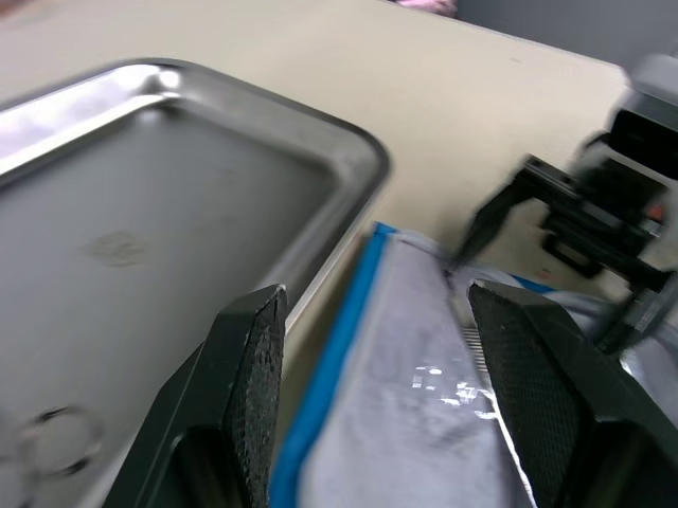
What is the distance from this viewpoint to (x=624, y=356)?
200mm

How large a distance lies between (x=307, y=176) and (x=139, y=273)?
0.127 m

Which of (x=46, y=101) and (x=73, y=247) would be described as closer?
(x=73, y=247)

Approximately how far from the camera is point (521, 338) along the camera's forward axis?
0.245ft

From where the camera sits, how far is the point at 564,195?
0.227 metres

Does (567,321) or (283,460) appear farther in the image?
(283,460)

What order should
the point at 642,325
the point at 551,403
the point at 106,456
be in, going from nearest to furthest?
the point at 551,403, the point at 106,456, the point at 642,325

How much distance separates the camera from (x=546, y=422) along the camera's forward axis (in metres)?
0.066

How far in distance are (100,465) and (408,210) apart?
0.205 metres

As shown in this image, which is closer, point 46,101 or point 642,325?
point 642,325

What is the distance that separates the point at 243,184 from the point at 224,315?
0.204 metres

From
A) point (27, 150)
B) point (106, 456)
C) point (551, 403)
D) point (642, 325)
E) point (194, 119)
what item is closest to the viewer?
point (551, 403)

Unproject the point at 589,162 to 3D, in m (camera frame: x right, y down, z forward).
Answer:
(0.135, -0.048, 0.224)

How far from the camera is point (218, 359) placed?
65 millimetres

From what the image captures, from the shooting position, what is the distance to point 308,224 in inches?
9.71

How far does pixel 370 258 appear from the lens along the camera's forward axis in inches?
8.77

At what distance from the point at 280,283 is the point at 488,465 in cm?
12.1

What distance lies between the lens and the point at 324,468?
0.478 feet

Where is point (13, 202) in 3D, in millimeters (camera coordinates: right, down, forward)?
(-174, -26, 219)

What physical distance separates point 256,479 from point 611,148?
22.4cm

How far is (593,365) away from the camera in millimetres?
62

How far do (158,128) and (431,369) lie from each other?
24.4 centimetres

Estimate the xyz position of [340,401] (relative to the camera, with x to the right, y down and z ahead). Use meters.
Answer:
(0.000, 0.059, 0.165)
